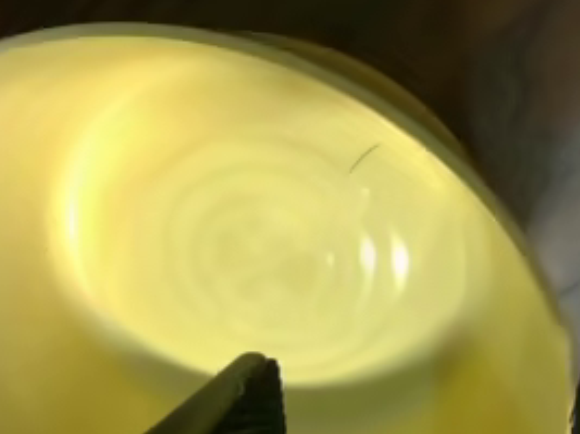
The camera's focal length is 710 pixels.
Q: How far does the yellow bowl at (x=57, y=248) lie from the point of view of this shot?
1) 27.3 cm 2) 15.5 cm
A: 2
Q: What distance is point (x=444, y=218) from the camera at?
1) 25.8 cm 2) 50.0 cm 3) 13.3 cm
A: 3
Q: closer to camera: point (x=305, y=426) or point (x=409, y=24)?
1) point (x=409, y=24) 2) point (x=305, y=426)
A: 1
